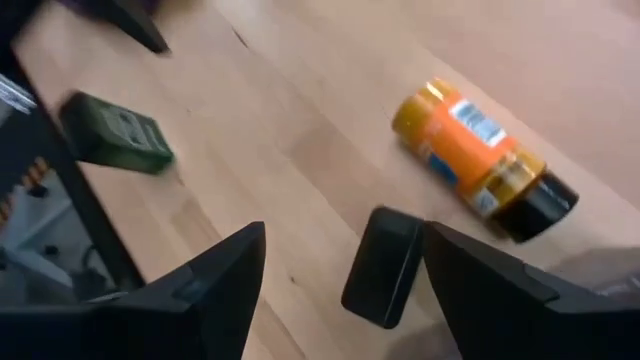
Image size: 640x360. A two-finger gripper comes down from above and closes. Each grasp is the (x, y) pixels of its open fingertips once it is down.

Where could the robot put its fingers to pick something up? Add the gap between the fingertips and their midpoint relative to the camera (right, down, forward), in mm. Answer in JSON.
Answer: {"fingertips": [[434, 194], [511, 125]], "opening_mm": 67, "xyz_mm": [104, -11, 219]}

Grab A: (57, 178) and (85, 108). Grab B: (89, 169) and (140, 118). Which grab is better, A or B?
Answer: B

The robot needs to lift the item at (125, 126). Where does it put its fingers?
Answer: [[91, 166], [125, 95]]

